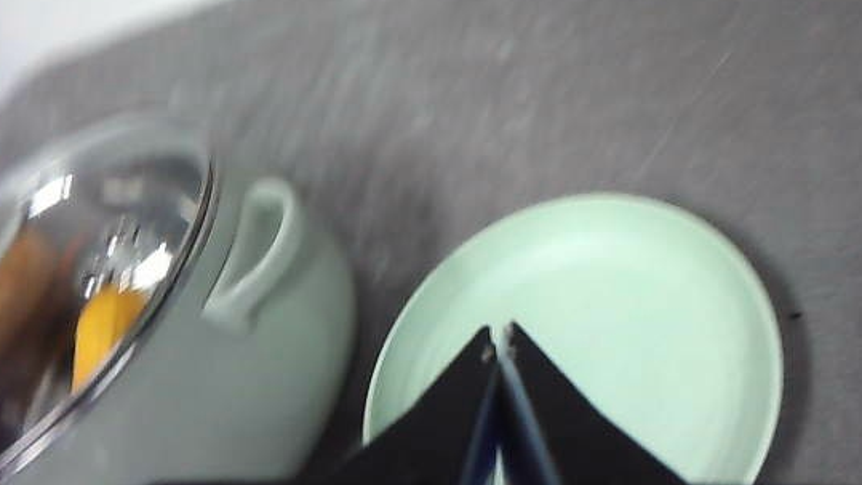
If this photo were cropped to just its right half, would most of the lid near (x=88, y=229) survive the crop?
No.
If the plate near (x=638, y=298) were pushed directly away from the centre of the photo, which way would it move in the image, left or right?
Right.
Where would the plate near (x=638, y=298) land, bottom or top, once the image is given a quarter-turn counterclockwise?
Top.
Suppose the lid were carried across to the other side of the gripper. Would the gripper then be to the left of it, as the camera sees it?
Yes.
